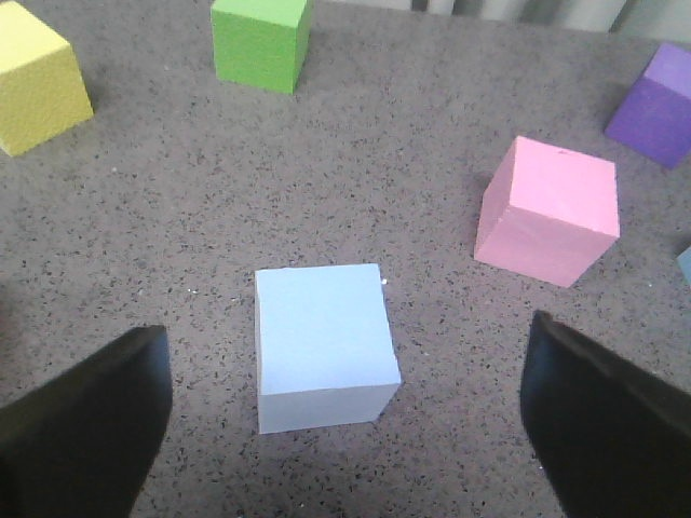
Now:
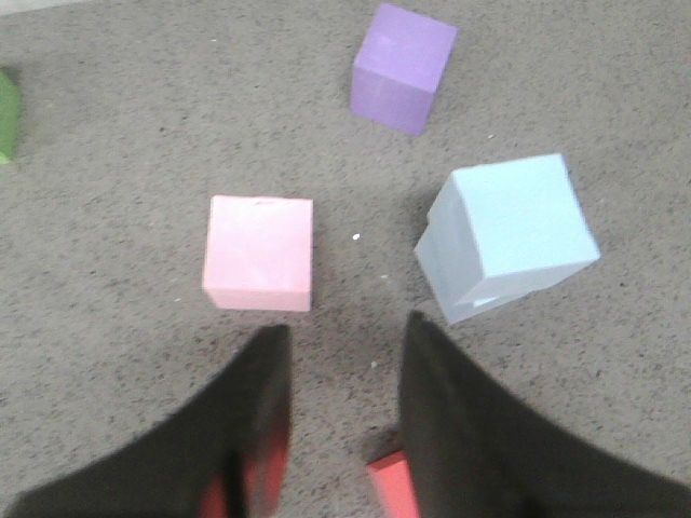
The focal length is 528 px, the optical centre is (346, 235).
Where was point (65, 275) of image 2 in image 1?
[327, 191]
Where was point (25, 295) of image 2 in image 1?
[288, 196]
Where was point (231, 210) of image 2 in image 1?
[535, 151]
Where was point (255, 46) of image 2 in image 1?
[514, 68]
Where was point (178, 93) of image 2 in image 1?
[443, 84]
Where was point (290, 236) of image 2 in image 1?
[596, 186]
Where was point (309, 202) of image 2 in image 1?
[612, 164]
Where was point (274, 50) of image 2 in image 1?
[531, 75]
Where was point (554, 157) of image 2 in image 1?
out of view
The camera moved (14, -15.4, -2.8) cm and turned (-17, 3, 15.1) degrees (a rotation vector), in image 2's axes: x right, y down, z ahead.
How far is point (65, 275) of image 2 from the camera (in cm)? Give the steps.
In image 1: (327, 191)
Lens distortion: small
With the camera's turn undone = (327, 191) rotated by (17, -3, -15.1) degrees = (264, 37)
Shift in y = 37 − 275 = -238 px
Pixels from centre = 37 − 235 = -198 px
Depth = (focal length × move down − pixels from centre × move ahead) ÷ shift = (528 × (-15.4) − (-198) × (-2.8)) ÷ (-238) = (-8131.2 − 554.4) ÷ (-238) = -8685.6 ÷ (-238) = 36.5 cm
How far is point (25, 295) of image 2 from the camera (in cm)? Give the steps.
In image 1: (288, 196)
Lens distortion: small
With the camera's turn undone = (288, 196) rotated by (17, -3, -15.1) degrees = (225, 53)
Shift in y = 53 − 295 = -242 px
Pixels from centre = 53 − 235 = -182 px
Depth = (focal length × move down − pixels from centre × move ahead) ÷ shift = (528 × (-15.4) − (-182) × (-2.8)) ÷ (-242) = (-8131.2 − 509.6) ÷ (-242) = -8640.8 ÷ (-242) = 35.7 cm
